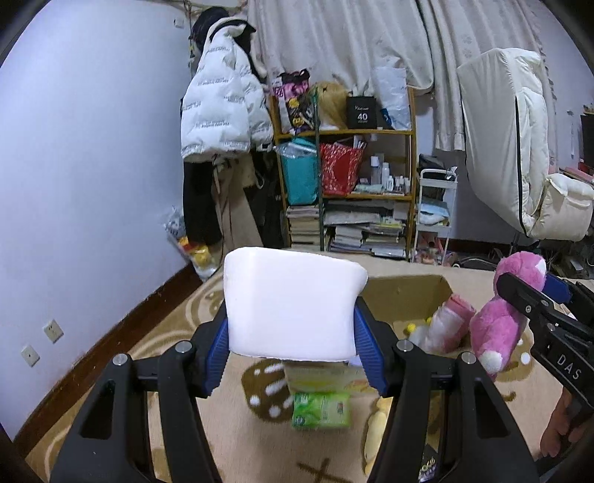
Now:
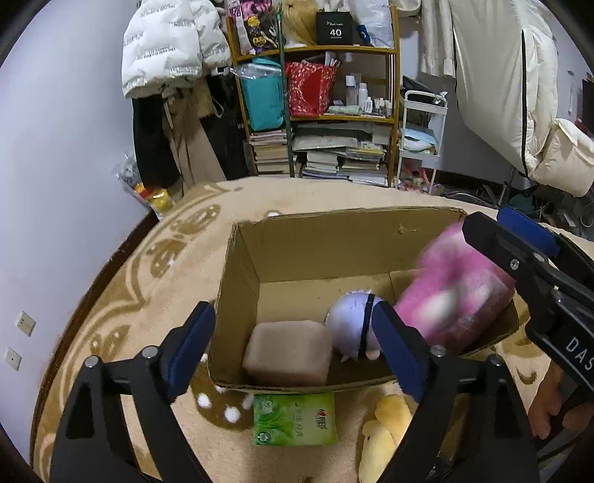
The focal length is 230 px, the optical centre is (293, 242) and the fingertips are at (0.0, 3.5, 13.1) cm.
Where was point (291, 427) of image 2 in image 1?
[320, 412]
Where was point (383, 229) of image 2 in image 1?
[386, 291]
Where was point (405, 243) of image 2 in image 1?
[402, 301]
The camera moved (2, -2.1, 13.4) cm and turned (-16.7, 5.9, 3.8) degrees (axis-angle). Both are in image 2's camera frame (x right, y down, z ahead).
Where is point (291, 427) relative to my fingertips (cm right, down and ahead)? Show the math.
Same point in image 1: (320, 412)
Lens distortion: significant, but it mostly cancels in the depth
Corrected for the turn = (320, 412) rotated by (16.7, -5.9, -3.8) degrees = (301, 323)
Shift in y = 323 - 427 = -104 px
Pixels from centre = 323 - 242 = 81 px
Depth = (focal length * move down - pixels from centre * move ahead) / shift = (230 * (-2.1) - 81 * 13.4) / (-104) = (-483 - 1085.4) / (-104) = -1568.4 / (-104) = 15.1 cm
Right of the camera ≈ -0.2 cm
Down from the camera ≈ 16.0 cm
Offset = (right, down, depth) - fingertips = (-0.2, 16.0, 15.1) - (0.0, 3.5, 13.1) = (-0.2, 12.5, 2.0) cm
Would closing now pinch that exact spot? no
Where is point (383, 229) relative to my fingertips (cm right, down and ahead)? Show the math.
Same point in image 1: (386, 291)
Lens distortion: too large to triangulate
Depth by eye ≈ 21.9 cm
Right of the camera ≈ 9.0 cm
Down from the camera ≈ -1.3 cm
Offset = (right, down, depth) - fingertips = (9.0, -1.3, 21.9) - (0.0, 3.5, 13.1) = (9.0, -4.8, 8.8) cm
Would closing now pinch that exact spot? no
